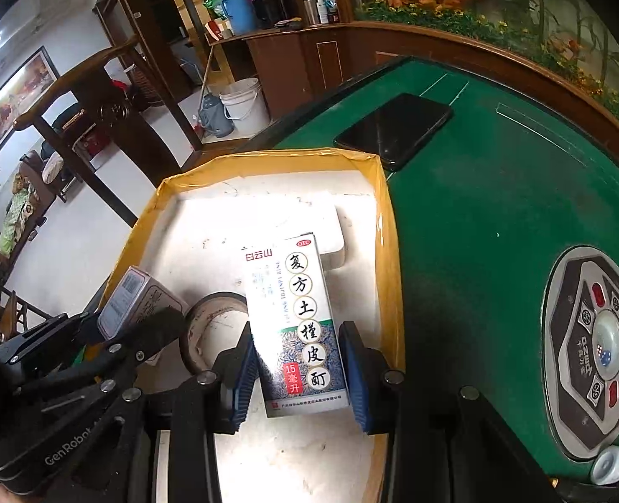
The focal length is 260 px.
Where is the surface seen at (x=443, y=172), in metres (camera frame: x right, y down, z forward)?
(0.124, -0.074, 0.208)

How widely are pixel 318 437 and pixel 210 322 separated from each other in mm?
100

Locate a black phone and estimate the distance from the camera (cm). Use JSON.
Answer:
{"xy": [398, 126], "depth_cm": 24.2}

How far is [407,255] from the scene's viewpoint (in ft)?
0.561

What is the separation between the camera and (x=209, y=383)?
7.2cm

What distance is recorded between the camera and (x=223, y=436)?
0.397 feet

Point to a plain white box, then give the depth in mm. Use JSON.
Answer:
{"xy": [326, 230], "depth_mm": 169}

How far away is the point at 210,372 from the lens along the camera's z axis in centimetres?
7.7

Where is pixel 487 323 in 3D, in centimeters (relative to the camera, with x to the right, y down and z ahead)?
(11.7, 4.6, 13.4)

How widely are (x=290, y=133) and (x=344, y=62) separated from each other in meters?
1.157

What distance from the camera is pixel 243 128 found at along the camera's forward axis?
1680 millimetres

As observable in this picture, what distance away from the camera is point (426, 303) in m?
0.151

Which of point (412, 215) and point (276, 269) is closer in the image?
point (276, 269)

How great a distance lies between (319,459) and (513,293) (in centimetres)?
16.7

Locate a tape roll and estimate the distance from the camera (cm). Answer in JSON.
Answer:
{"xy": [214, 326], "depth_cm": 15.5}

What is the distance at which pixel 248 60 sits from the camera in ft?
4.770

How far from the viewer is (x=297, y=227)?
0.178m

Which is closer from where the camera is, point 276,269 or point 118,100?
point 276,269

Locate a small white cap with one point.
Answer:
(611,464)

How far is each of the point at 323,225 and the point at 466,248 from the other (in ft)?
0.353

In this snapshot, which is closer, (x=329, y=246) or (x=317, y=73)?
(x=329, y=246)
